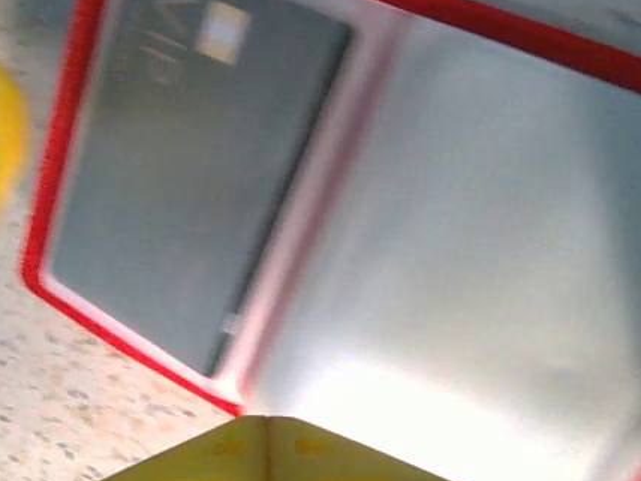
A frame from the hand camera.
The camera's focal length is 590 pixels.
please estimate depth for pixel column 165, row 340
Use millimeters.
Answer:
around 140 mm
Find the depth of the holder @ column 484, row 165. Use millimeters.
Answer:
around 108 mm
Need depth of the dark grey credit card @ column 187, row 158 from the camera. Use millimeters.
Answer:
around 128 mm
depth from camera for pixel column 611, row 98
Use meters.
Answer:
around 0.101 m
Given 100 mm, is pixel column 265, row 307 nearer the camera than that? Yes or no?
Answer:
no
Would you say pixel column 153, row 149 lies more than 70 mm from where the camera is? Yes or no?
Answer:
yes
